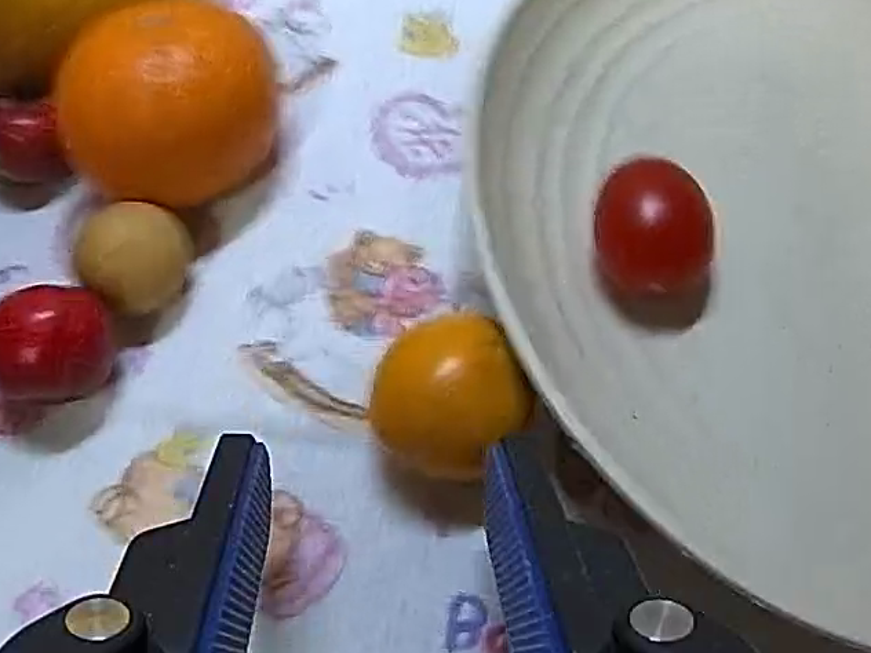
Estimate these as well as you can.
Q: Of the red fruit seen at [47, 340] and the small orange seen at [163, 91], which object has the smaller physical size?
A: red fruit
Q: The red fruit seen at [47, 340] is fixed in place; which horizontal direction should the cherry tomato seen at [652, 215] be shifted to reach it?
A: left
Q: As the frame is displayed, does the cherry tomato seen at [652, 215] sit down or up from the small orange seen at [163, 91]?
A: down
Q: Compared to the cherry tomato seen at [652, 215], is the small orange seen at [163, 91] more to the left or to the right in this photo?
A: left
